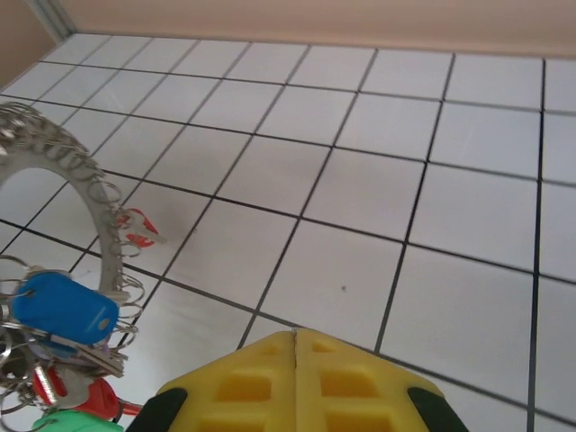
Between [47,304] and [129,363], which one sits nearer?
[47,304]

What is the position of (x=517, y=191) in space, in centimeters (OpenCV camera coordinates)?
(20.8, -2.6, 32.0)

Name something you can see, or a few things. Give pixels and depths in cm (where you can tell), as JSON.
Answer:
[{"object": "green tag", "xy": [67, 421]}, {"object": "red tag", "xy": [98, 396], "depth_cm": 17.0}, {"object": "blue tag", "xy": [64, 305], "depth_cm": 15.1}]

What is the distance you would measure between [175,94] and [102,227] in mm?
335

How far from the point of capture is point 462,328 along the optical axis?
0.26 metres

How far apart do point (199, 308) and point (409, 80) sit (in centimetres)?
36.1

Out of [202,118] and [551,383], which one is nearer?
[551,383]

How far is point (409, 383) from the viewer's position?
0.209 ft

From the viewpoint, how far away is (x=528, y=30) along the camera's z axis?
0.44 metres

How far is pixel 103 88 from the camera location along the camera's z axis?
55.3cm

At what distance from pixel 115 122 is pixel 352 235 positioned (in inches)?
14.69

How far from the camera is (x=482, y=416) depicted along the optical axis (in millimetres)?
227

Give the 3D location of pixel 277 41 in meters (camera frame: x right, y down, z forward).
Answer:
(-0.016, -0.279, 0.555)

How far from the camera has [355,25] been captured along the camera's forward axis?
0.51 meters

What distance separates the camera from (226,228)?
1.151 feet

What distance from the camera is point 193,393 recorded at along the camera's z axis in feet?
0.20

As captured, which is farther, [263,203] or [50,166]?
[263,203]

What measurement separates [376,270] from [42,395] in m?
0.24
